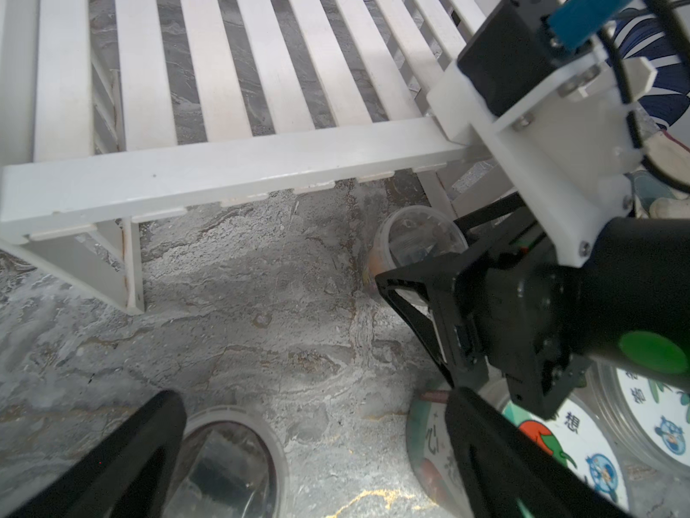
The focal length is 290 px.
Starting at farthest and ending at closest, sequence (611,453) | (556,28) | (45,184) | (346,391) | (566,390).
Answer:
(346,391) → (611,453) → (566,390) → (556,28) → (45,184)

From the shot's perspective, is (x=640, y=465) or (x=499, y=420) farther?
(x=640, y=465)

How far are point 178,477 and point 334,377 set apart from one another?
0.384 feet

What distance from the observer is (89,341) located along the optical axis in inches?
7.35

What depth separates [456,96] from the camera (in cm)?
13.4

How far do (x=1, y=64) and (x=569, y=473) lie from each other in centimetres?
19.8

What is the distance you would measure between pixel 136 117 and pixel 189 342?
0.151m

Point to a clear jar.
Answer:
[226, 458]

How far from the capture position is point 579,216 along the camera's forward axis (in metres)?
0.122

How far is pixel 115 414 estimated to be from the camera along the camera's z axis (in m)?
0.180

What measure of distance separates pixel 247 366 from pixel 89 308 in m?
0.120

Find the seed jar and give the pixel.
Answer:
[409, 233]

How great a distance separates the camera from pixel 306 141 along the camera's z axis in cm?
11.9

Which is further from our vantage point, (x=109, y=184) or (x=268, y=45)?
(x=268, y=45)

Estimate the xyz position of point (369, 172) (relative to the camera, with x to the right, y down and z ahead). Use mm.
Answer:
(10, -37, 130)

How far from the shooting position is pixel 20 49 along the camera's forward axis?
9.6 cm

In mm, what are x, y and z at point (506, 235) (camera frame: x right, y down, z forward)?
(71, -11, 138)

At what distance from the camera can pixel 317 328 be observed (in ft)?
0.778

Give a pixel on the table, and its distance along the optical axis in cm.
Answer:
(243, 314), 22.4 cm

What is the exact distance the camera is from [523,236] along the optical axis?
0.437ft

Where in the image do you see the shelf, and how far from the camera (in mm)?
[222,174], 102 mm
